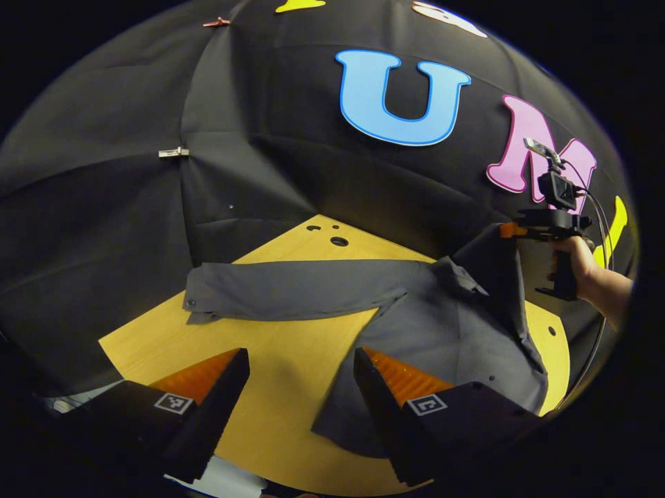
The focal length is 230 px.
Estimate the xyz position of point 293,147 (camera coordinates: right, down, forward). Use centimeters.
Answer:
(-11.5, -36.9, 63.3)

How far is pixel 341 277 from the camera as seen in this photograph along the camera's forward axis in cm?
49.8

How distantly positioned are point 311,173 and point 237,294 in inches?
19.71

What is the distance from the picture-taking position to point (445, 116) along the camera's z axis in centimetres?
38.8

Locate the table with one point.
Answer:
(276, 387)

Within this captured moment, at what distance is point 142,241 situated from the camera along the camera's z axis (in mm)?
506

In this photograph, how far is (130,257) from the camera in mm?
479

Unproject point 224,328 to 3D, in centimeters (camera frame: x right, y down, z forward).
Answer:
(-17.1, 14.8, 30.5)

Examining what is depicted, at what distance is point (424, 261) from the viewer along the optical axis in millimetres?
668

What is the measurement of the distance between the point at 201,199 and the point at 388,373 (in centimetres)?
76.3

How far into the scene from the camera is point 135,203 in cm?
45.5

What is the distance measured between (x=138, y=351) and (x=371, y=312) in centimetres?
42.6

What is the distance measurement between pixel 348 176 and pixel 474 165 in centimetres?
36.7

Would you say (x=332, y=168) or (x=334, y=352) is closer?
(x=334, y=352)

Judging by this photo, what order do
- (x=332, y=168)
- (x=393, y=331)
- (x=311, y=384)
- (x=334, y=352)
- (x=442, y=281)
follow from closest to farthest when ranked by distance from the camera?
(x=311, y=384) < (x=334, y=352) < (x=393, y=331) < (x=442, y=281) < (x=332, y=168)

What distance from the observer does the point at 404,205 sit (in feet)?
2.015

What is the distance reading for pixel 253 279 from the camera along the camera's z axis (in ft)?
1.391
